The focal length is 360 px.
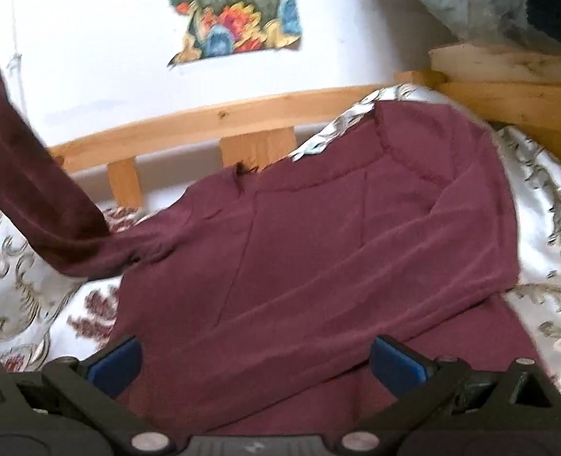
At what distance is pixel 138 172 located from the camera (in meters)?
0.567

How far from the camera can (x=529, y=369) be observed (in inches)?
2.83

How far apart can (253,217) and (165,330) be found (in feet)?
0.537

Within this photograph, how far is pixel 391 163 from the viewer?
0.374m

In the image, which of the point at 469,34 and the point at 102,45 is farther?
the point at 102,45

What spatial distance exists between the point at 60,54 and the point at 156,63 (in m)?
0.195

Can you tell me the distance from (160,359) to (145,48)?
536mm

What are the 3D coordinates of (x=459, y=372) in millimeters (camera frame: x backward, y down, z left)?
(-78, 36, -46)

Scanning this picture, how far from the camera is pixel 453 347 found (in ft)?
0.664

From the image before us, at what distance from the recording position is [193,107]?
1.951 ft

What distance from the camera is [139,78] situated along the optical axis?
56.5cm

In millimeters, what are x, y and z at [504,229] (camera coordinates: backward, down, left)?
(-275, -2, -199)

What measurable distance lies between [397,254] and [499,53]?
0.372m

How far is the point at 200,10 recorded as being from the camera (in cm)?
54.4

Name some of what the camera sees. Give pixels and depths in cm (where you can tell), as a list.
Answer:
- sweater (325, 265): 31.0 cm
- wooden bed rail (175, 125): 53.5 cm
- maroon sleeve (11, 149)

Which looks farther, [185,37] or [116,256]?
[185,37]

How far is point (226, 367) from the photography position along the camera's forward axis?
0.771 feet

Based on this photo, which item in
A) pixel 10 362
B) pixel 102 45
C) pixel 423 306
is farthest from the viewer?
pixel 102 45
